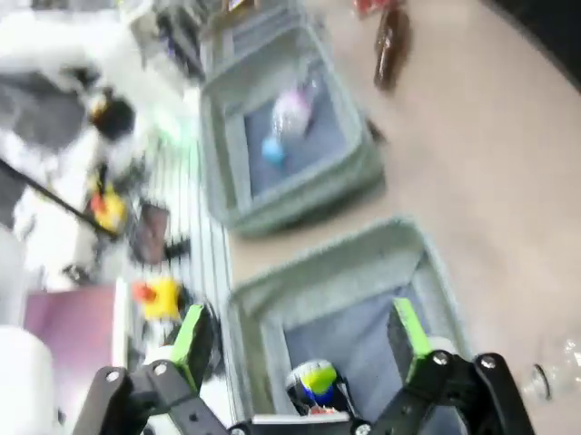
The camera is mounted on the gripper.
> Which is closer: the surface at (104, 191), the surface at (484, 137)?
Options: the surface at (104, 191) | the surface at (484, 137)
the surface at (484, 137)
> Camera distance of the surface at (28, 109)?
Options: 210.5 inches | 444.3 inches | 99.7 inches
99.7 inches
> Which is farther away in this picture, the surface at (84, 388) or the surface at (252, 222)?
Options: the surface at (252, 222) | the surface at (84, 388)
the surface at (84, 388)
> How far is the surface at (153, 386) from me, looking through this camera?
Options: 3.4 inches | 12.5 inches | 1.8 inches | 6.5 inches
3.4 inches
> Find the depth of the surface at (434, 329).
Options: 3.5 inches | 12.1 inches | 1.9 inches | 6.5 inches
12.1 inches
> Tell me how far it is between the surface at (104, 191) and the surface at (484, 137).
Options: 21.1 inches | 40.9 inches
40.9 inches
